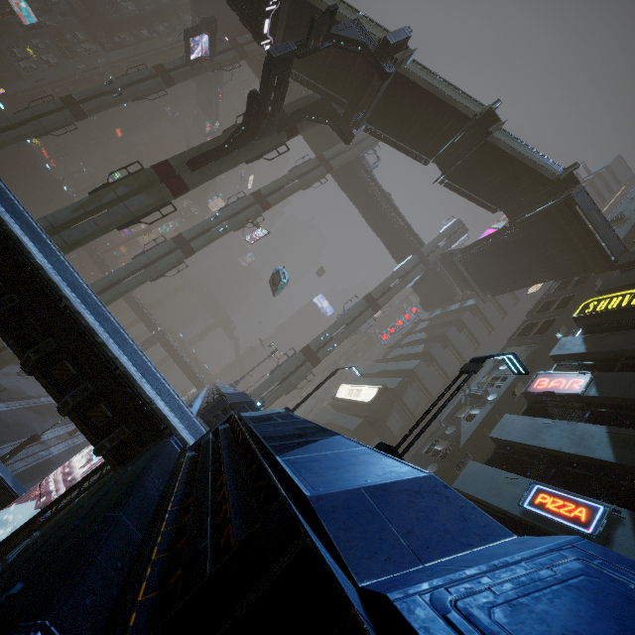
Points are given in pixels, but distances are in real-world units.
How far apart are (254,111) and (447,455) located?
22.6m

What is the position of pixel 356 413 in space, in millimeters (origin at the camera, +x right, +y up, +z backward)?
(4494, -10979, -36406)

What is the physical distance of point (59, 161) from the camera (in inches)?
2291

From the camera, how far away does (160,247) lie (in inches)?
1118

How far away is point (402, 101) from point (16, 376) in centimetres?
4057

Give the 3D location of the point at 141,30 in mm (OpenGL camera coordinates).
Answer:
(-29000, 47298, -52281)

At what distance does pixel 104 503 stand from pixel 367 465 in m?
3.51

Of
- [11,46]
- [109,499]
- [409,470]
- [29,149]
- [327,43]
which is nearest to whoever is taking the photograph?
[409,470]

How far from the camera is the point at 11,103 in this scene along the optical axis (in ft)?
154

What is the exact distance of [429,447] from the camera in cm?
1975

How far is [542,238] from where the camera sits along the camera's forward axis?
80.2ft

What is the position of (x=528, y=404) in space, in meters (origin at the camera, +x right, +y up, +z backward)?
(10.14, -4.17, -15.27)

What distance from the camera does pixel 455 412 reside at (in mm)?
20797

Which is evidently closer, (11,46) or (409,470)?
(409,470)

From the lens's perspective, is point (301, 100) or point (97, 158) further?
point (97, 158)

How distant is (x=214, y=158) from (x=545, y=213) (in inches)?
924

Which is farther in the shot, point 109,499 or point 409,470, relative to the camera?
point 109,499

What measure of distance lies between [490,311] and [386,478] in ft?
135

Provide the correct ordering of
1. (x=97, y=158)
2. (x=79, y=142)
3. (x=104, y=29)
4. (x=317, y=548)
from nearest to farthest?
1. (x=317, y=548)
2. (x=104, y=29)
3. (x=79, y=142)
4. (x=97, y=158)

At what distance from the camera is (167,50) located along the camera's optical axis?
54.0 m

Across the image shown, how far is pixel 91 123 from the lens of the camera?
5800 centimetres

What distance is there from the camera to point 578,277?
25500mm

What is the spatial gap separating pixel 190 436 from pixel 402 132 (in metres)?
24.0
